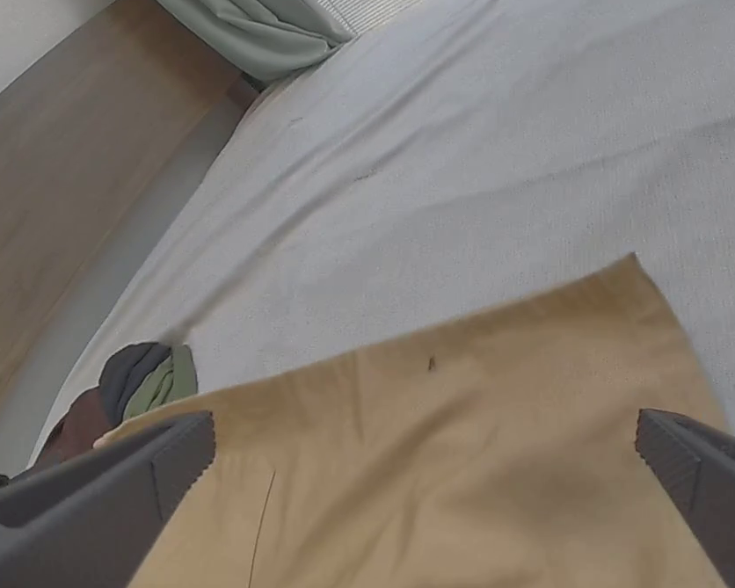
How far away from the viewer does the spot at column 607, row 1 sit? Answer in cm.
About 39.3 cm.

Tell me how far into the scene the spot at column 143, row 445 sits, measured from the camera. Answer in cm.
About 8.5 cm.

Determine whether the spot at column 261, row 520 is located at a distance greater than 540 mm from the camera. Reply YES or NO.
NO.

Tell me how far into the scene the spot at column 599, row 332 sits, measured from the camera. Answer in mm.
About 222 mm.

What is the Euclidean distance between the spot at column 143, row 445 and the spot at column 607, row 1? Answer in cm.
About 55.7 cm.

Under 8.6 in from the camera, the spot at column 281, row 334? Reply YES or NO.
NO.

